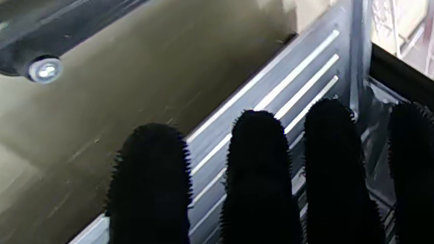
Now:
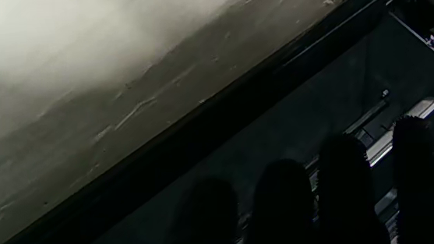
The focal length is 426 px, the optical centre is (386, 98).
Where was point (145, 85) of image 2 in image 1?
[180, 102]
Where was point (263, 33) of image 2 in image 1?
[242, 65]
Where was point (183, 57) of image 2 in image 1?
[200, 83]
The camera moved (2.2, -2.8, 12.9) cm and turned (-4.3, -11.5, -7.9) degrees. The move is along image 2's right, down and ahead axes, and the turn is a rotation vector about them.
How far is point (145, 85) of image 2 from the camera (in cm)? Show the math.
Match in image 1: (180, 102)
Lens distortion: small
Corrected for the turn = (180, 102) rotated by (4.3, 11.5, 7.9) degrees = (280, 50)
Disparity in x = 280 - 145 = 135 px
Pixels from centre = 280 - 386 = -106 px
Depth = (focal length · move right - pixels from centre · move ahead) / disparity = (426 · 2.2 - (-106) · 12.9) / 135 = (937.2 - (-1367.4)) / 135 = 2304.6 / 135 = 17.1 cm
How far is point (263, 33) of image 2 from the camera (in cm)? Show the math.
Match in image 1: (242, 65)
Lens distortion: small
Corrected for the turn = (242, 65) rotated by (4.3, 11.5, 7.9) degrees = (339, 22)
Disparity in x = 339 - 263 = 76 px
Pixels from centre = 339 - 386 = -47 px
Depth = (focal length · move right - pixels from centre · move ahead) / disparity = (426 · 2.2 - (-47) · 12.9) / 76 = (937.2 - (-606.3)) / 76 = 1543.5 / 76 = 20.3 cm
